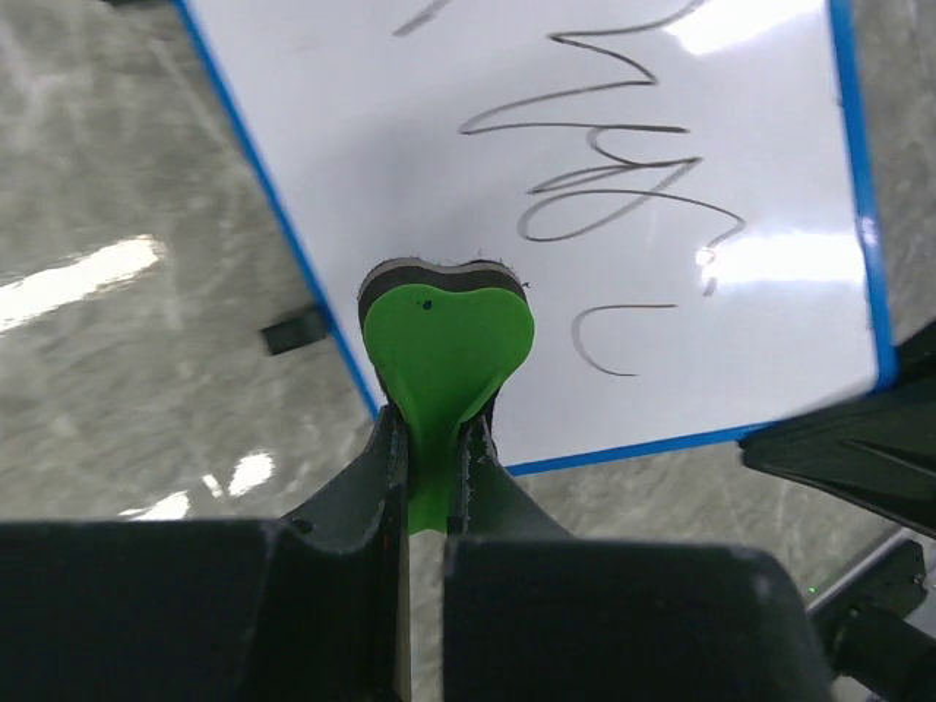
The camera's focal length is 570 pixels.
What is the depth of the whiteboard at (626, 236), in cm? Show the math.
Real size ≈ 22.5 cm
Edges: (287, 236), (876, 236)
Size in the image = 876 − 287 = 589 px
Depth = focal length × real size / size in the image = 570 × 22.5 / 589 = 21.8 cm
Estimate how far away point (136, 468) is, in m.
0.26
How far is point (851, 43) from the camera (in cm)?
17.7
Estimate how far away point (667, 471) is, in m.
0.38
